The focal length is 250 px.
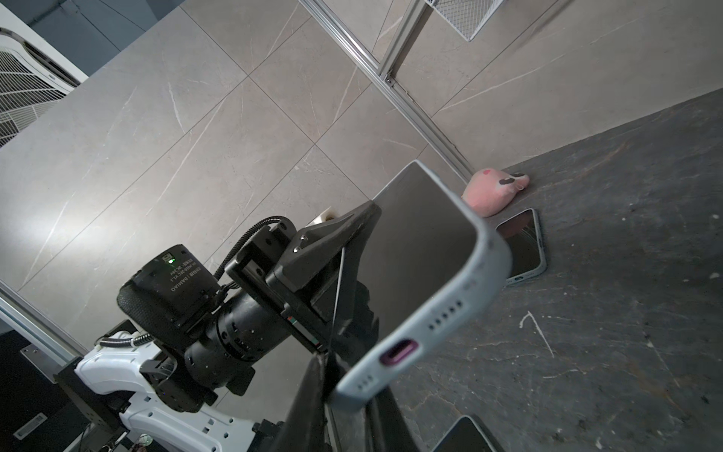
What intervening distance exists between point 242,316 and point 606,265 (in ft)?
1.31

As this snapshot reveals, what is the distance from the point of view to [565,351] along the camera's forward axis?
270 millimetres

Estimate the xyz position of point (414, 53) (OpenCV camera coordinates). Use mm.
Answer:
(179, -422, 657)

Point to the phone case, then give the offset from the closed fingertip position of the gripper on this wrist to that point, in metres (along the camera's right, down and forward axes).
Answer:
(441, 306), offset (0.027, -0.030, -0.026)

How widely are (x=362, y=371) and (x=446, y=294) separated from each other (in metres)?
0.03

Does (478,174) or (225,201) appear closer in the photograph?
(478,174)

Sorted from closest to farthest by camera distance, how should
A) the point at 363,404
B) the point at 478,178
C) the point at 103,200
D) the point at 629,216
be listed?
the point at 363,404
the point at 629,216
the point at 478,178
the point at 103,200

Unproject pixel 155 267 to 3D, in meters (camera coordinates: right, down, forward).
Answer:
(-0.150, 0.030, 0.199)

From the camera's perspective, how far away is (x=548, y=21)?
0.43 m

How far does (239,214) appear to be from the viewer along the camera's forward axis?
677 millimetres

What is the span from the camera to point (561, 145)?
1.828 feet

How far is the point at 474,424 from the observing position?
0.919 feet

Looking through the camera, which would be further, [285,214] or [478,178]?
[285,214]

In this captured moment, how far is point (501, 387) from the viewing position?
0.30 meters

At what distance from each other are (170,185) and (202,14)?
453 millimetres

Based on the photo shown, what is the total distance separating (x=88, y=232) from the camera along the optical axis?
60.3 centimetres

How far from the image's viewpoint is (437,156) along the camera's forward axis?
81.2 cm

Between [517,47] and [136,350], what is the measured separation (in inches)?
29.74
